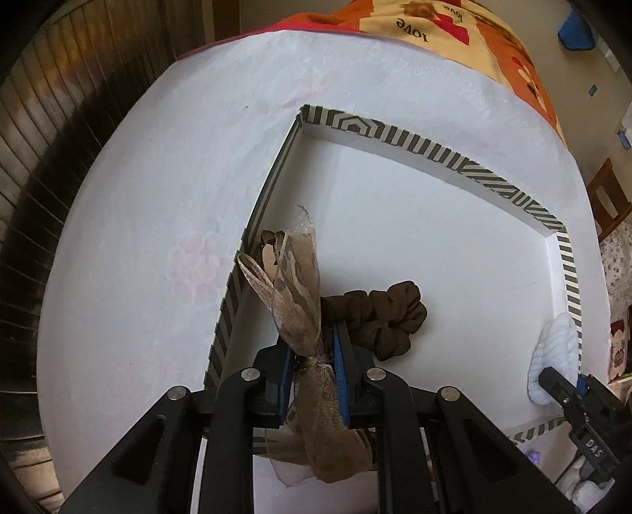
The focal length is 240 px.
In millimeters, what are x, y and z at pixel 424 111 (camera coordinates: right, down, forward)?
(117, -166, 205)

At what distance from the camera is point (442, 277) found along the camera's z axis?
0.538ft

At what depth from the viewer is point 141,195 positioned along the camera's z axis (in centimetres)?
15.4

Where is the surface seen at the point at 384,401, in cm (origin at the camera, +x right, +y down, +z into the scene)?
(2.1, 4.2, 6.4)

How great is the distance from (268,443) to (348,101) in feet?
0.892

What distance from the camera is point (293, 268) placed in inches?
4.24

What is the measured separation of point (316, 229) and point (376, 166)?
3.24 inches

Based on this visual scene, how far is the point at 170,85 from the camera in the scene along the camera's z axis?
19.3 cm

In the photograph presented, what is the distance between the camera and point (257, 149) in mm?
181

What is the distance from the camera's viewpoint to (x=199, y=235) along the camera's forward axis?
152mm

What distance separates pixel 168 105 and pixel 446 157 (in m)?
0.288

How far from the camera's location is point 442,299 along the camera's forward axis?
0.519ft

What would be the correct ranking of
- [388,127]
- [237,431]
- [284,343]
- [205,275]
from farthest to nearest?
1. [388,127]
2. [205,275]
3. [284,343]
4. [237,431]

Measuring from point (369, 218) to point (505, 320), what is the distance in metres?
0.152

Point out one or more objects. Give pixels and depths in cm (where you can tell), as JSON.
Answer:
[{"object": "wooden chair", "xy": [606, 194]}, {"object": "sheer leopard-print ribbon bow", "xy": [298, 285], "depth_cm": 10.6}, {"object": "white round table", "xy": [157, 197], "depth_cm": 15.6}, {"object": "brown scrunchie", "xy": [389, 312], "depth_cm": 12.8}]

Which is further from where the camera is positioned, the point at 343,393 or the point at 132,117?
the point at 132,117

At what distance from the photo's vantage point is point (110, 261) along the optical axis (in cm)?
13.4

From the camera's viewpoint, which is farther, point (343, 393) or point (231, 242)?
point (231, 242)
